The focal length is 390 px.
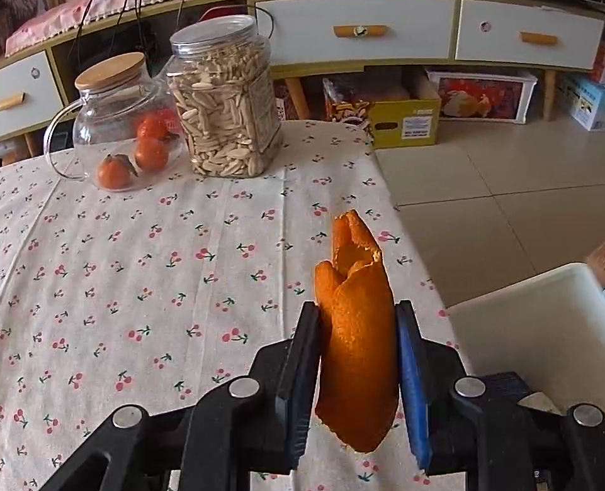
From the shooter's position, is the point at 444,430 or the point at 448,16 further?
the point at 448,16

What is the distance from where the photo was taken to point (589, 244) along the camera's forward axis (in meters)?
0.66

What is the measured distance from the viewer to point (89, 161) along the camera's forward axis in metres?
0.38

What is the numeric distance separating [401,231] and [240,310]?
150 mm

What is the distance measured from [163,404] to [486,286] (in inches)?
22.74

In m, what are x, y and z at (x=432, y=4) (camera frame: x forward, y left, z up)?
(0.725, -0.281, 0.552)

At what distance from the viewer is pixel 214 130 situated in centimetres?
36.2

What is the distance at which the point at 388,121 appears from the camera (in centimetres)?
87.5

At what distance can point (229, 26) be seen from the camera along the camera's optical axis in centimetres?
31.1

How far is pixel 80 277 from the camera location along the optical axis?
318 mm

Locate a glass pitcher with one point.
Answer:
(114, 118)

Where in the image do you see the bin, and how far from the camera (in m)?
(528, 326), 0.376 m

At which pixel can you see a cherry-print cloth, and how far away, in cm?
(50,274), 32.3 cm

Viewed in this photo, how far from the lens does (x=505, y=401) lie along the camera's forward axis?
67 mm

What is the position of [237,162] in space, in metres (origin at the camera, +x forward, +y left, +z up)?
(0.374, 0.066, 0.081)

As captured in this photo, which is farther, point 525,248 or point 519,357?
point 525,248

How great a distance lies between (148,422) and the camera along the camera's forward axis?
0.07m

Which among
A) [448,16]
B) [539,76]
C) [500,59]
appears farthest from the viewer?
[539,76]

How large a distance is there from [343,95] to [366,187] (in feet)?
2.08

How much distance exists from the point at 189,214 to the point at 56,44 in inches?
31.45

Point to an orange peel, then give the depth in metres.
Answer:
[355, 338], 0.101 metres
